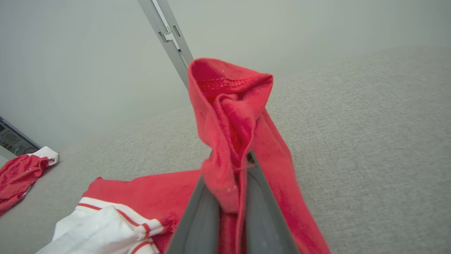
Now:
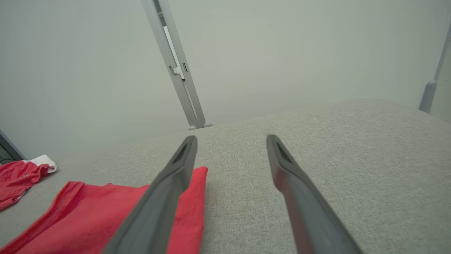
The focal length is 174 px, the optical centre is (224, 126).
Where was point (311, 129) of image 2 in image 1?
[333, 93]
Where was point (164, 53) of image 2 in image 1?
[150, 17]
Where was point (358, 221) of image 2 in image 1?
[404, 222]
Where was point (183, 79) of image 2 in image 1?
[178, 49]
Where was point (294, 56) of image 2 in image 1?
[306, 0]
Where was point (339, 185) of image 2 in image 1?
[375, 169]
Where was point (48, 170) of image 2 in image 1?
[48, 163]
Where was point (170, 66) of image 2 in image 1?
[159, 32]
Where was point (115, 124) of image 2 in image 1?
[115, 104]
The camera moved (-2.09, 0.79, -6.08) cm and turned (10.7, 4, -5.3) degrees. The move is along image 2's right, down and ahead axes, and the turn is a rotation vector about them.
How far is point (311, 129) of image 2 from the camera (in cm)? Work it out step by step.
Same point in image 1: (333, 93)
Lens distortion: small
Corrected for the turn = (333, 93) rotated by (-10.7, -4, 5.3) degrees = (317, 136)
Shift in y = 136 − 129 = 7 px, too small to triangulate
Depth by eye ≈ 33.5 cm
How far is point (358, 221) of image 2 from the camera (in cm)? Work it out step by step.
Same point in image 1: (404, 222)
Lens distortion: too large to triangulate
Depth by eye ≈ 17.7 cm
